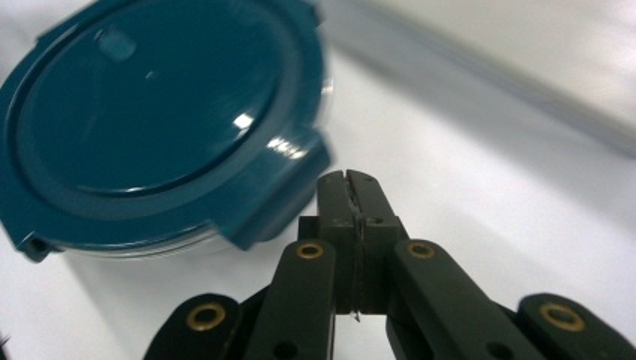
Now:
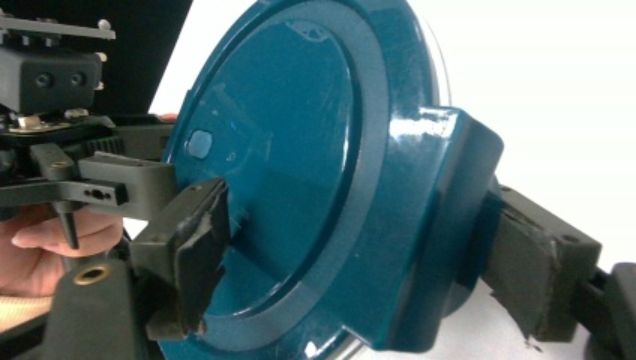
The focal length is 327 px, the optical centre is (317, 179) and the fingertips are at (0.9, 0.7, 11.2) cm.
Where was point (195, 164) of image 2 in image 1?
[101, 62]
